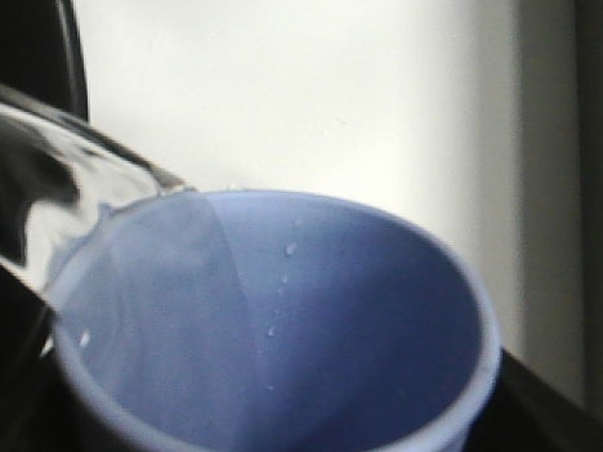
**Question:** What distance separates the ribbed blue cup located at (x=281, y=357) from the camera? No need to be exact.
**Answer:** 6 in

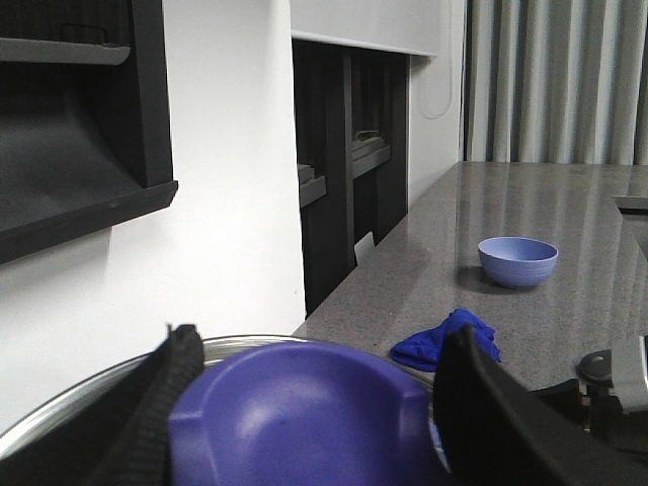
**Question:** What distance separates the purple lid knob located at (x=304, y=414) from the camera? No need to be exact.
**Answer:** 4 in

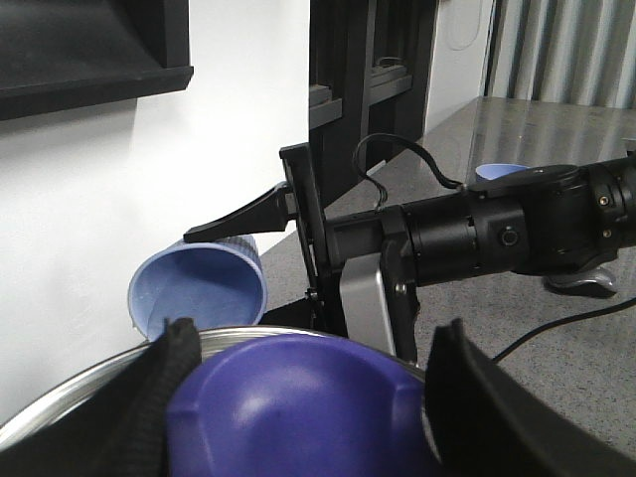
**Question:** What distance separates the rounded purple-blue lid knob located at (x=297, y=406) from the camera? No need to be exact.
**Answer:** 4 in

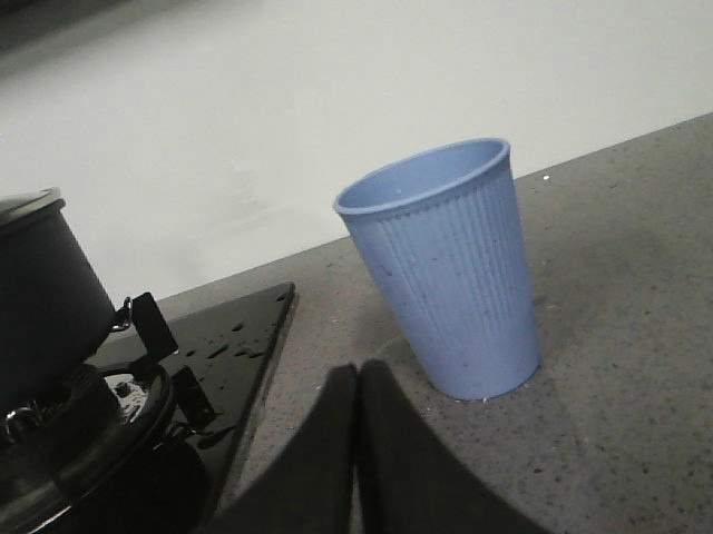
**Question:** What distance separates the grey stone counter located at (x=624, y=335) from the camera? No need to be exact.
**Answer:** 10 in

